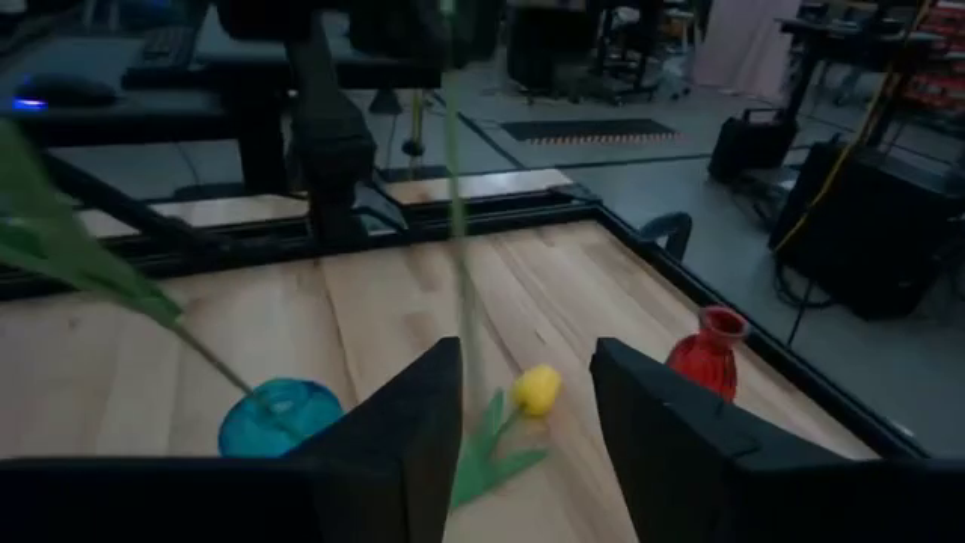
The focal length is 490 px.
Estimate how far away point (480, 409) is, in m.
0.41
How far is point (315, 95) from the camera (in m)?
0.50
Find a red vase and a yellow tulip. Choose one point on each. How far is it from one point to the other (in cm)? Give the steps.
Red vase: pixel (701, 355), depth ≈ 36.8 cm
Yellow tulip: pixel (537, 383), depth ≈ 40.2 cm
Offset in the image plane ≈ 12.3 cm
Depth offset = 40.2 - 36.8 = 3.4 cm
Distance = √(offset in the image plane² + depth offset²) = √(12.3² + 3.4²) = 12.8 cm
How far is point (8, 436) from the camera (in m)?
0.35
